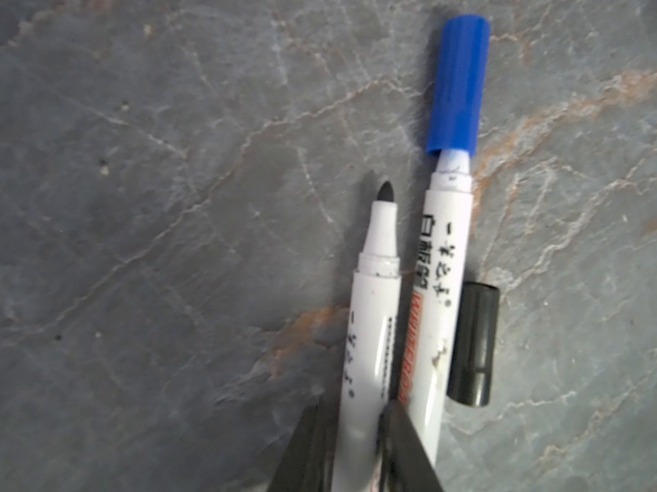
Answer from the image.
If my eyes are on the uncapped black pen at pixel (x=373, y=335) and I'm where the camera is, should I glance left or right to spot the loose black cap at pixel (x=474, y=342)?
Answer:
right
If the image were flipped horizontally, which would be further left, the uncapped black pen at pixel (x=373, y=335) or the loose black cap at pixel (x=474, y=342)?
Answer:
the loose black cap
